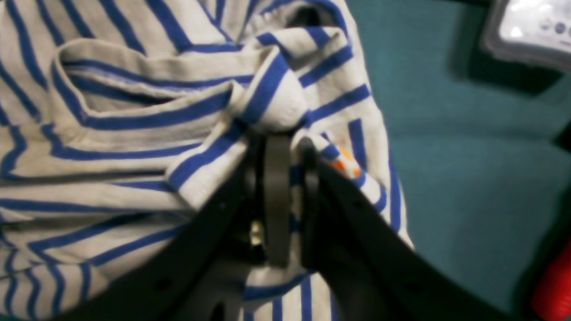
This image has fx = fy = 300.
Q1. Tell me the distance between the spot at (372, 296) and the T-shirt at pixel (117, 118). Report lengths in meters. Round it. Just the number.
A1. 0.13

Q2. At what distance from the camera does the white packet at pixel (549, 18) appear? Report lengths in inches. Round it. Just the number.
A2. 5

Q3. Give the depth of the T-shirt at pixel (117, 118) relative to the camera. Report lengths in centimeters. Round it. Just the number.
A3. 13

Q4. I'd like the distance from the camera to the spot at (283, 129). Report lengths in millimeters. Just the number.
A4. 112

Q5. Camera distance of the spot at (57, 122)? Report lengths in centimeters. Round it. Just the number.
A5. 14

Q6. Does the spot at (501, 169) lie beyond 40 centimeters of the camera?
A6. no

